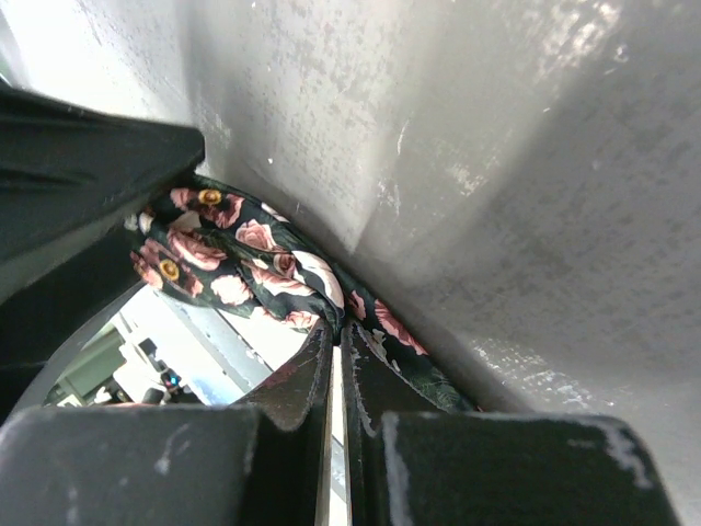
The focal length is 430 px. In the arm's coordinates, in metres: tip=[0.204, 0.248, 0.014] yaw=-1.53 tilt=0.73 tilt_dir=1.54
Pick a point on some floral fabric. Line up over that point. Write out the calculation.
Floral fabric: at (215, 247)
Where the gripper would land: (348, 316)
Error right in the image ≈ -0.041 m
Error up in the image ≈ 0.023 m
Image right, in the arm's axes = (cos(yaw), sin(yaw)) = (cos(-1.53), sin(-1.53)) = (0.041, -0.999)
Image up, in the arm's axes = (-sin(yaw), cos(yaw)) = (0.999, 0.041)
Move = error right × image right + error up × image up = -0.041 × (0.041, -0.999) + 0.023 × (0.999, 0.041) = (0.021, 0.042) m
Goal = tip + move = (0.204, 0.248) + (0.021, 0.042) = (0.225, 0.290) m
Length of the move = √(0.021² + 0.042²) = 0.047 m
Lined up already (within 0.02 m)? 0.047 ≥ 0.02, so no
